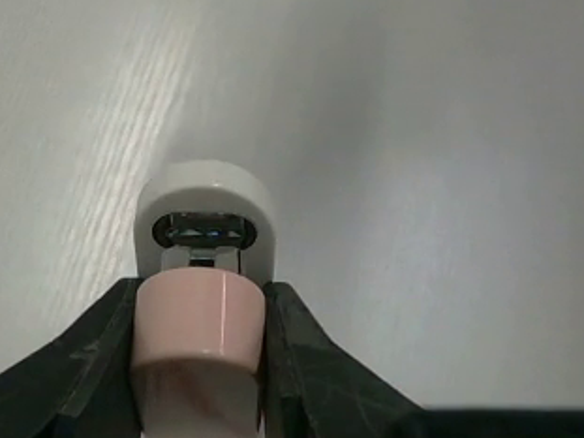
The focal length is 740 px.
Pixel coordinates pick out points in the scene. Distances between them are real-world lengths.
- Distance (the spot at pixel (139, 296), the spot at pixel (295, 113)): 12 inches
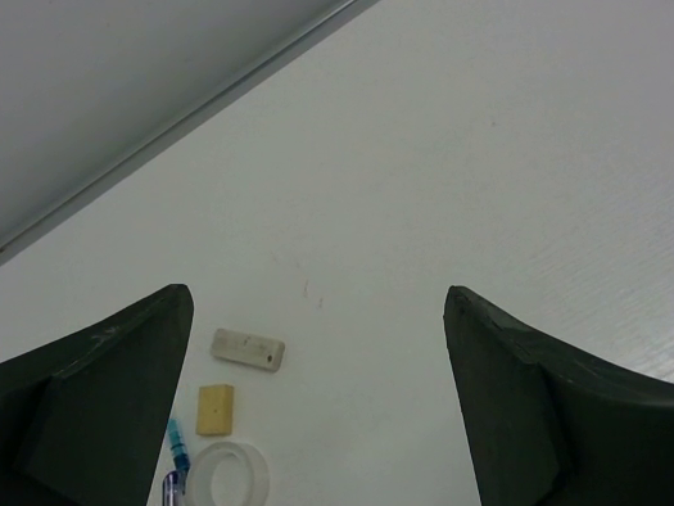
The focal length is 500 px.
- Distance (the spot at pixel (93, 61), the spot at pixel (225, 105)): 5 inches
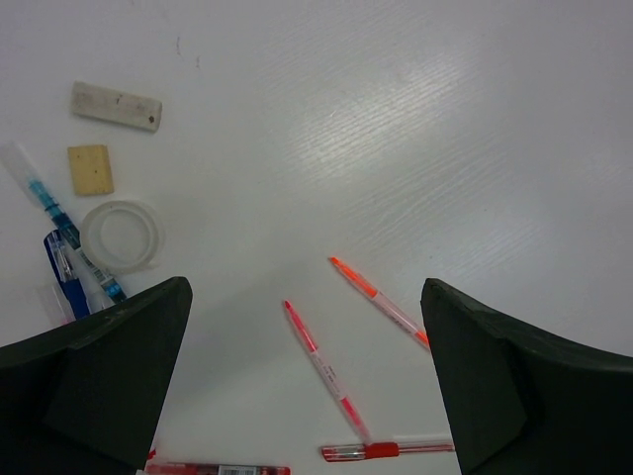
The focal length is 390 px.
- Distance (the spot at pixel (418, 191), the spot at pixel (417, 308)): 4 inches
